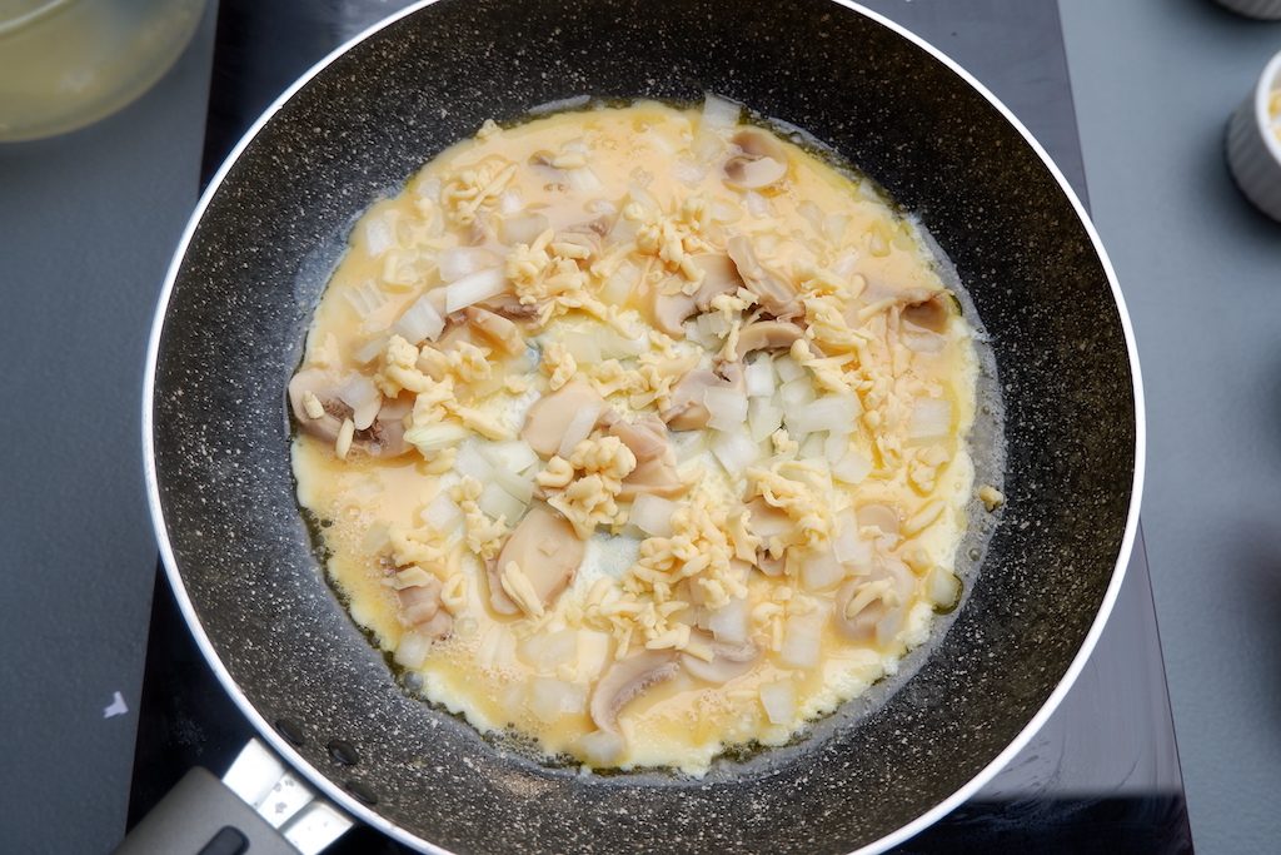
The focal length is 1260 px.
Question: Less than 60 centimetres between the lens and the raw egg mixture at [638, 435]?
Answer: Yes

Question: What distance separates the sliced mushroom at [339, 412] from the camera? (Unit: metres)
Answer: 0.335 metres

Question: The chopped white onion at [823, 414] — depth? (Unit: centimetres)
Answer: 33.7 centimetres

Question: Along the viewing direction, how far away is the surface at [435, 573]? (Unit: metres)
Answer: 0.323 metres

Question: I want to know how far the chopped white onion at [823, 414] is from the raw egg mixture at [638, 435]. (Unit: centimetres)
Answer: 5.1 centimetres

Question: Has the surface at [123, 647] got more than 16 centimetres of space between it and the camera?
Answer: Yes

